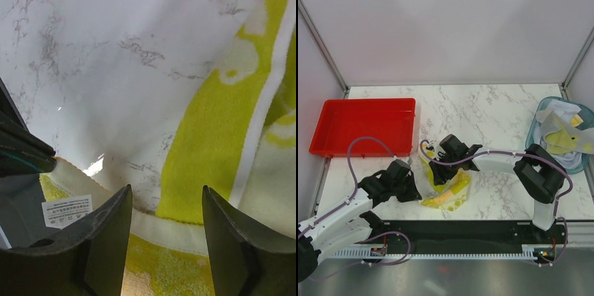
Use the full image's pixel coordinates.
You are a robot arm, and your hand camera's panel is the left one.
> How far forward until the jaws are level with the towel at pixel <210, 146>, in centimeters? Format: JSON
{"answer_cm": 2.5}
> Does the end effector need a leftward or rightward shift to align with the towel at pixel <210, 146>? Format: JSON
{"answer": "right"}
